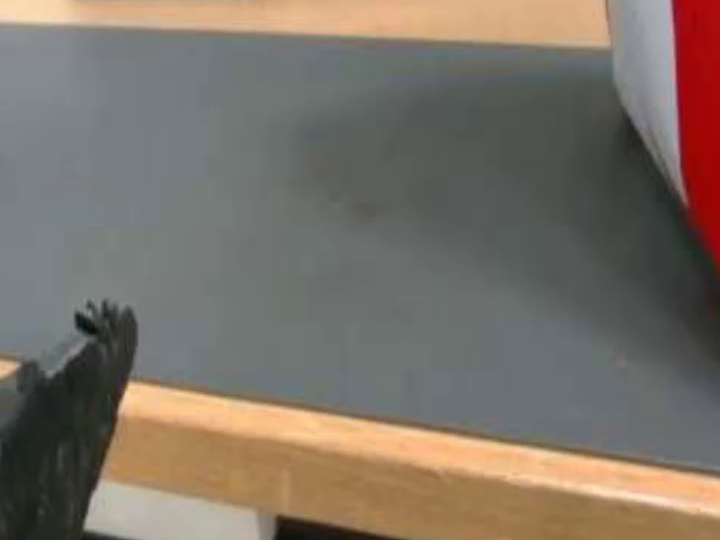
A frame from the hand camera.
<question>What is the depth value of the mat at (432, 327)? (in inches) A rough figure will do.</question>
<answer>I'd say 11in.</answer>
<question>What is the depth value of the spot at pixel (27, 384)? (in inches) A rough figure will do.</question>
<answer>I'd say 4in.</answer>
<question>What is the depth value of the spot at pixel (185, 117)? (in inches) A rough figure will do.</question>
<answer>I'd say 18in.</answer>
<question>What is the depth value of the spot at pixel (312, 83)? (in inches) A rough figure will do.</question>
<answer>I'd say 20in.</answer>
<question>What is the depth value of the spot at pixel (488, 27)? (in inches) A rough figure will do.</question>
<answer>I'd say 24in.</answer>
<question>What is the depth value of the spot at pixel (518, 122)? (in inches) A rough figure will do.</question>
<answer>I'd say 17in.</answer>
